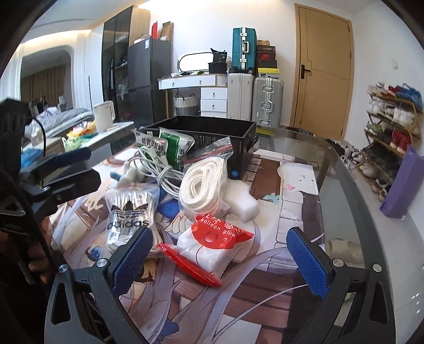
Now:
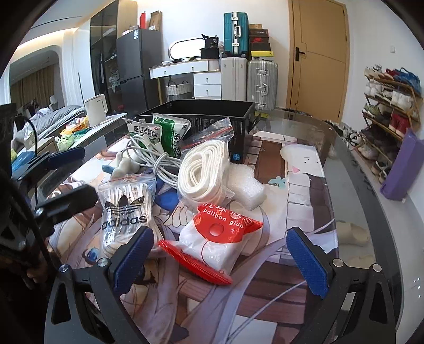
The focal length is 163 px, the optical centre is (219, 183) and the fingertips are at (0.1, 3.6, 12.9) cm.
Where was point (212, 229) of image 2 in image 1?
[207, 236]
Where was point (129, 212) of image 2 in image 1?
[133, 216]
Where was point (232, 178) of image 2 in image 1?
[229, 192]
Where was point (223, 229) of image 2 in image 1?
[217, 237]
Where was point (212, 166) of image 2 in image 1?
[211, 181]
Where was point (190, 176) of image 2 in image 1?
[191, 189]
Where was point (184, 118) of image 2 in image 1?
[188, 134]
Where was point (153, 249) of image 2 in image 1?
[153, 250]
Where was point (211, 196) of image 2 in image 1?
[208, 208]
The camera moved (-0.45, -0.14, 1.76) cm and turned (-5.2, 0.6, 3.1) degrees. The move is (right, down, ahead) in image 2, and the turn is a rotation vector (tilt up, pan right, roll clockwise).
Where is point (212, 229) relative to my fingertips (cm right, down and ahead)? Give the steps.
In image 1: (207, 236)
Lens distortion: small
With the camera's turn undone = (207, 236) rotated by (5.2, -0.6, -3.1) degrees = (208, 221)
Parallax in y = 221 − 229 = -8 px, too small to triangulate
Depth ≈ 12.6 cm
Right of the camera ≈ -0.6 cm
Down from the camera ≈ 3.7 cm
Offset = (right, down, depth) − fingertips = (-0.6, 3.7, 12.6) − (0.1, 3.6, 12.9) = (-0.7, 0.1, -0.3) cm
Is that point where the fingertips would close? yes
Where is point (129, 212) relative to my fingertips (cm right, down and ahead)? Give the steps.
In image 1: (133, 216)
Lens distortion: too large to triangulate
Depth ≈ 13.2 cm
Right of the camera ≈ -8.4 cm
Down from the camera ≈ 2.7 cm
Offset = (right, down, depth) − fingertips = (-8.4, 2.7, 13.2) − (0.1, 3.6, 12.9) = (-8.5, -0.9, 0.3) cm
Is that point where the fingertips would close? no
